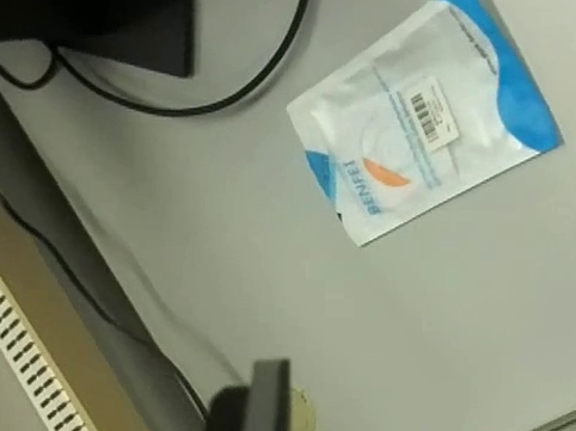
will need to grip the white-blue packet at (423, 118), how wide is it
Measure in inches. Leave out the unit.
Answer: 5.3
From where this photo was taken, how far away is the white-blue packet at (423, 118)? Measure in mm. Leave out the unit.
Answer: 682
